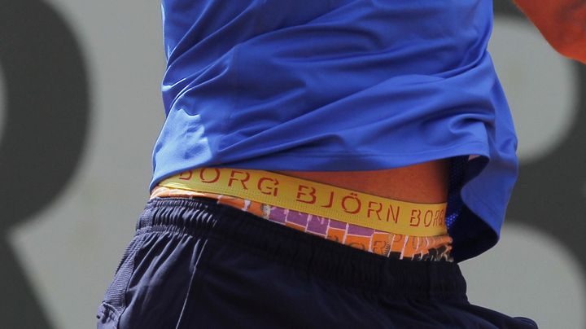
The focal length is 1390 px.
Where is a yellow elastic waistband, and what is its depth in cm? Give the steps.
Location: (317, 199)
Edges: (163, 180), (444, 224)
Span in pixels = sqrt((444 - 163)**2 + (224 - 180)**2) = 284 px
Actual span ~ 30.7 cm
Distance = focal length * actual span / span in pixels = 1390 * 30.7 / 284 = 150.3 cm
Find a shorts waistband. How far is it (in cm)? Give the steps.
Location: (305, 249)
Edges: (146, 208), (464, 293)
Span in pixels = sqrt((464 - 146)**2 + (293 - 208)**2) = 329 px
Actual span ~ 35.4 cm
Distance = focal length * actual span / span in pixels = 1390 * 35.4 / 329 = 149.6 cm
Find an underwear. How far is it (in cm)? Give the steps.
Location: (329, 226)
Edges: (155, 187), (451, 258)
Span in pixels = sqrt((451 - 155)**2 + (258 - 187)**2) = 304 px
Actual span ~ 33.0 cm
Distance = focal length * actual span / span in pixels = 1390 * 33.0 / 304 = 150.9 cm
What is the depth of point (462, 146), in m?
1.512
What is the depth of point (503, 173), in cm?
163.0
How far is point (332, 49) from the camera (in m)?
1.517
